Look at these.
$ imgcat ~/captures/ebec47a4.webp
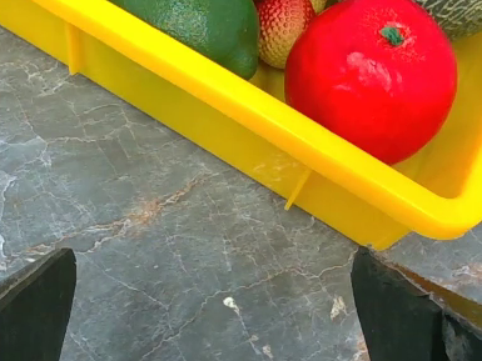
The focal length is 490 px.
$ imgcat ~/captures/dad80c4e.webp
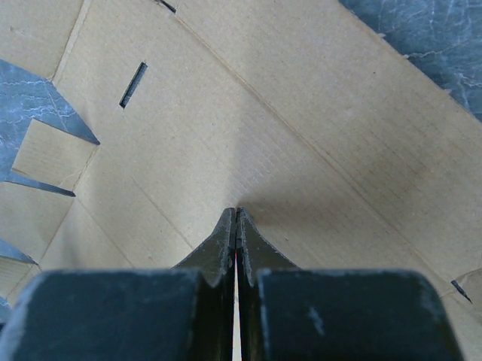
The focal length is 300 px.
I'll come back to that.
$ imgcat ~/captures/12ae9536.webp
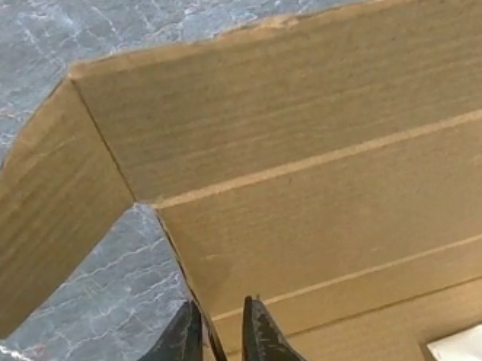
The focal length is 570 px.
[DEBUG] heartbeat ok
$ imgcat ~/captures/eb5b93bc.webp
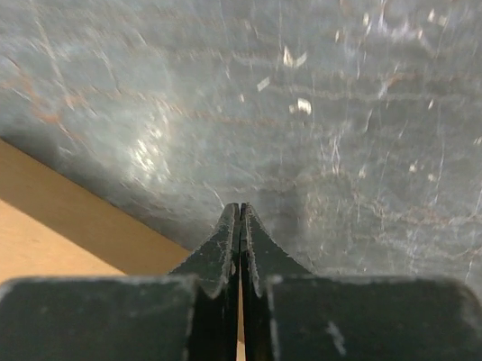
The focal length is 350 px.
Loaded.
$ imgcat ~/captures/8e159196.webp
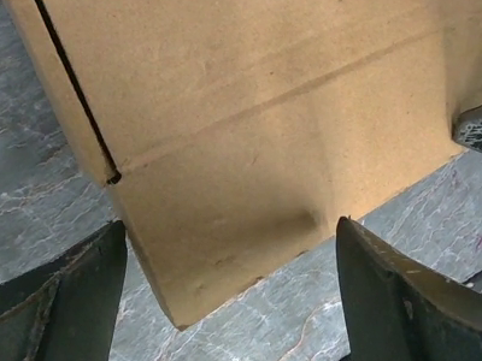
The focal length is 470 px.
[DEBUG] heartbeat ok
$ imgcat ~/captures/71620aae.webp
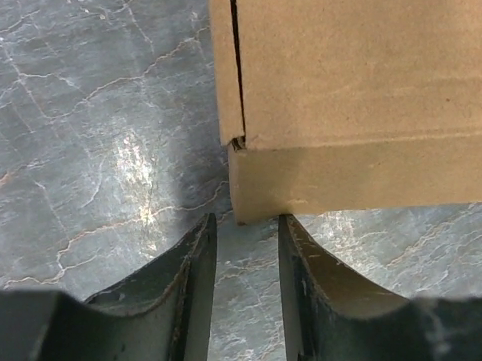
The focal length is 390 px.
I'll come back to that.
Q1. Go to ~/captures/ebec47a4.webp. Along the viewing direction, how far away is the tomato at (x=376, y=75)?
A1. Approximately 202 mm.

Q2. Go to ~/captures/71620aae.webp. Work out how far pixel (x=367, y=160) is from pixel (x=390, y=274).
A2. Approximately 76 mm.

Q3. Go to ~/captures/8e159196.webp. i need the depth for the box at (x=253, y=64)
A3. Approximately 136 mm.

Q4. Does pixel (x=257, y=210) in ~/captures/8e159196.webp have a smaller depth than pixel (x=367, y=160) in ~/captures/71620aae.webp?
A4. No.

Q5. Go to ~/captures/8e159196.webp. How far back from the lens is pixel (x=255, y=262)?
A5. Approximately 150 mm.

